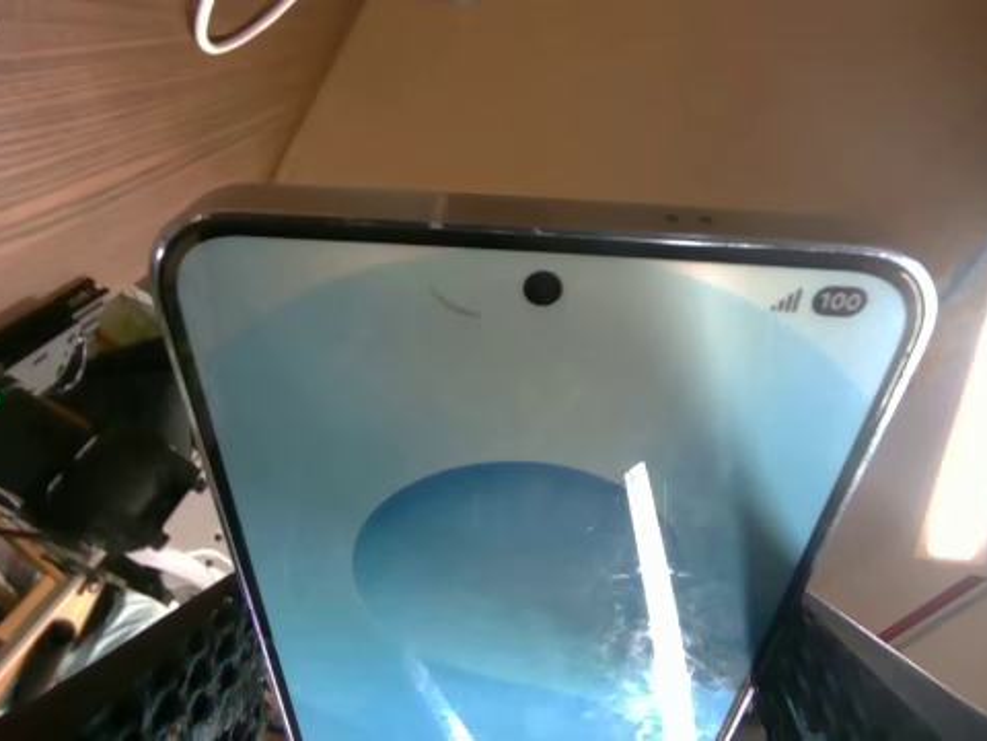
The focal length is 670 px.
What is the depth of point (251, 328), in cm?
6.7
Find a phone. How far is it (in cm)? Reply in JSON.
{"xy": [543, 400], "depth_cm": 7.1}
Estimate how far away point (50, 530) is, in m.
0.42
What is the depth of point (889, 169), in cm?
81.1
